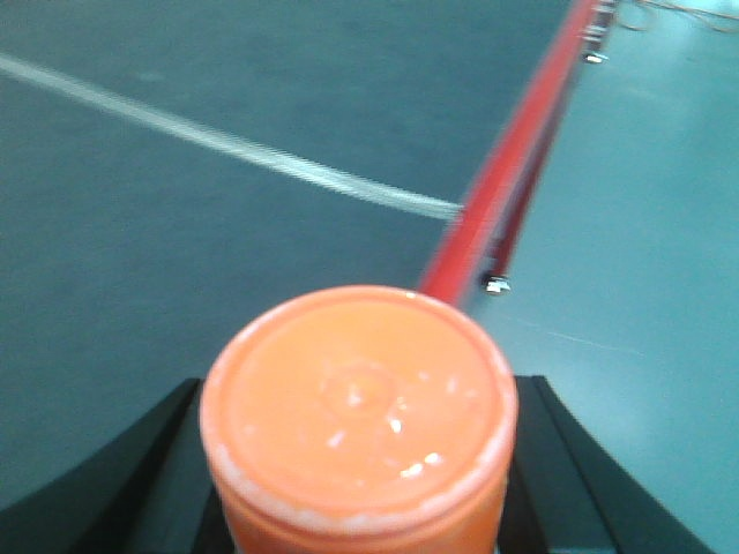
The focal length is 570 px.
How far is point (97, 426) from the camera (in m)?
0.392
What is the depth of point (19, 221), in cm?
53.9
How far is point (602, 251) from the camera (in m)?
1.677
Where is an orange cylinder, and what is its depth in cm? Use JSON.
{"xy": [359, 404], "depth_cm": 8.5}
